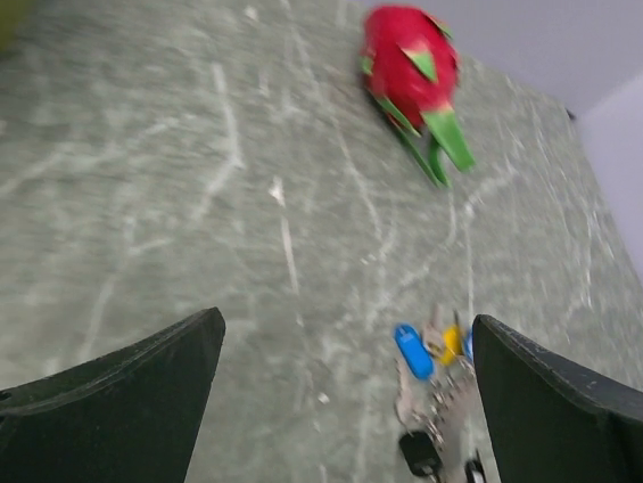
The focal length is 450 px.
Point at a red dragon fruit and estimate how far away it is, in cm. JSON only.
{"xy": [407, 54], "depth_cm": 40.5}
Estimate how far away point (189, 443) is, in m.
0.123
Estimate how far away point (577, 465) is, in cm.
7.6
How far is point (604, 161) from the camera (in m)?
0.782
